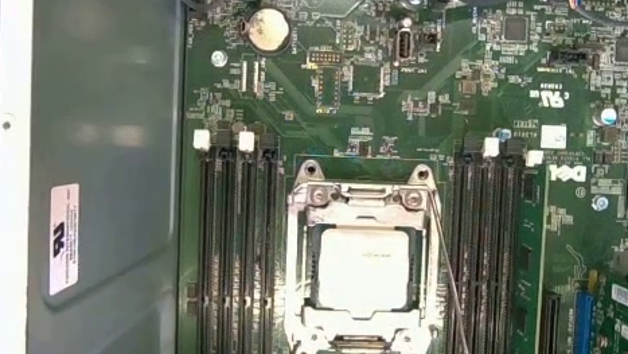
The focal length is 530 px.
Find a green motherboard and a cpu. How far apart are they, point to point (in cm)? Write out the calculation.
Green motherboard: pixel (375, 76), depth ≈ 26.7 cm
Cpu: pixel (362, 271), depth ≈ 26.2 cm
Gap across the image ≈ 9.7 cm
Depth gap = 26.7 − 26.2 = 0.5 cm
Distance = √(gap across the image² + depth gap²) = √(9.7² + 0.5²) = 9.7 cm
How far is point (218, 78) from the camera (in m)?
0.262
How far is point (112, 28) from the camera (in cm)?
17.8
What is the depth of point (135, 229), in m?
0.210
